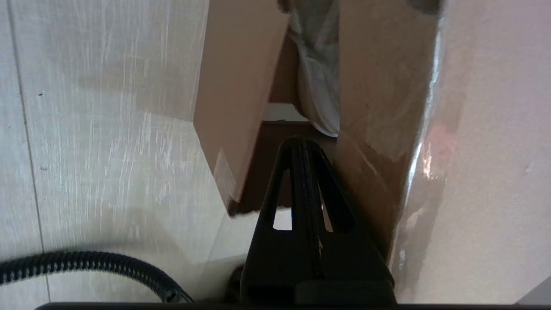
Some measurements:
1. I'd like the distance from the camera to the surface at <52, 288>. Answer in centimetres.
~36.0cm
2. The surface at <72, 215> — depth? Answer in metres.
~0.301m
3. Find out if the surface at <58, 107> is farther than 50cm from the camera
no
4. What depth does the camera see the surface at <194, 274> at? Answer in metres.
~0.470m
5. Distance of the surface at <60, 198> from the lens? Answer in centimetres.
~28.3cm
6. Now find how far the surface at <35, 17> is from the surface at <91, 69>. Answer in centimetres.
~4.4cm
